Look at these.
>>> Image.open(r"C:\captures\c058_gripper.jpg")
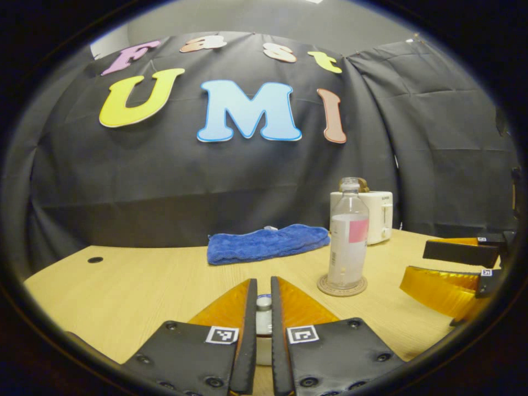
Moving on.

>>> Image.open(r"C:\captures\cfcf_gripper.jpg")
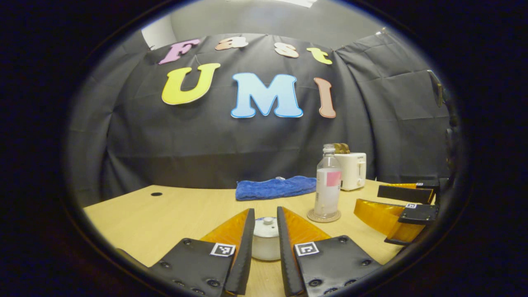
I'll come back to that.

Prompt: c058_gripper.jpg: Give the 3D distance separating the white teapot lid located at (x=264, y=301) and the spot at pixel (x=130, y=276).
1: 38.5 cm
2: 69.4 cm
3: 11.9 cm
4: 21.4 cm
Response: 1

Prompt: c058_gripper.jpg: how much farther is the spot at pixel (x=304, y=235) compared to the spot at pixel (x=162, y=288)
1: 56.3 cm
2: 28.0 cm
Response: 2

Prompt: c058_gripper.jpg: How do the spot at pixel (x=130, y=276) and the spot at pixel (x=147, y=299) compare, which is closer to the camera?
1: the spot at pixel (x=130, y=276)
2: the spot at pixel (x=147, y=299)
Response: 2

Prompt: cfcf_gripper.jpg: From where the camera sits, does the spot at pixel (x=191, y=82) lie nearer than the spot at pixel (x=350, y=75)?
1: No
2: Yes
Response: 2

